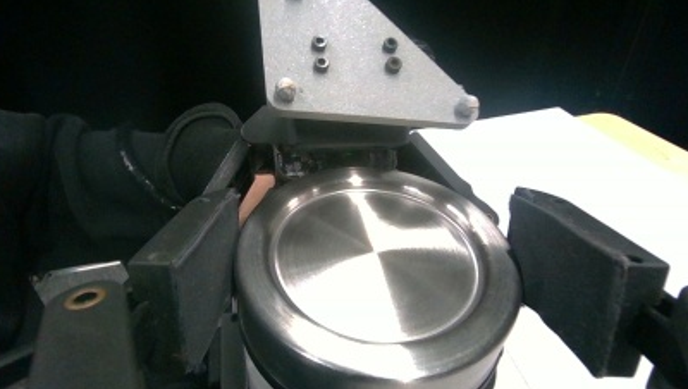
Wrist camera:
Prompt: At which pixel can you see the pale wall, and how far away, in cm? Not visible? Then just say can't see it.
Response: can't see it

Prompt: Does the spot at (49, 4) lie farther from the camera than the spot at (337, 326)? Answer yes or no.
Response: Yes.

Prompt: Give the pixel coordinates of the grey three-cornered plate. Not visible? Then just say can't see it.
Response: (346, 55)

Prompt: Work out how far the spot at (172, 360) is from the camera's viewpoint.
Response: Depth: 6.6 cm.

